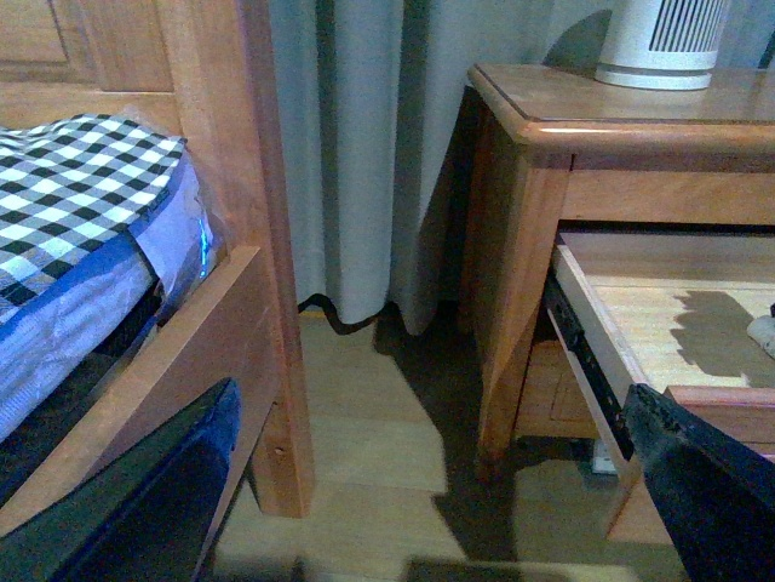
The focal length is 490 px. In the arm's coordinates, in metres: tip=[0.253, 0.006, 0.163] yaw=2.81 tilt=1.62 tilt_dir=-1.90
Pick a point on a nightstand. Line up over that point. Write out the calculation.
Nightstand: pixel (533, 182)
Spot straight below the gripper: below the picture
Error right in the picture ~ 0.118 m
Error up in the picture ~ 0.336 m
Picture right, in the arm's axes = (cos(yaw), sin(yaw)) = (cos(2.81), sin(2.81)) = (-0.946, 0.326)
Picture up, in the arm's axes = (-sin(yaw), cos(yaw)) = (-0.326, -0.946)
Move = error right * picture right + error up * picture up = 0.118 * (-0.946, 0.326) + 0.336 * (-0.326, -0.946) = (-0.221, -0.279) m
Target = tip + move = (0.253, 0.006) + (-0.221, -0.279) = (0.032, -0.273) m
Length of the move = sqrt((-0.221)**2 + (-0.279)**2) = 0.356 m
Lined up already (within 0.02 m)? 0.356 >= 0.02, so no
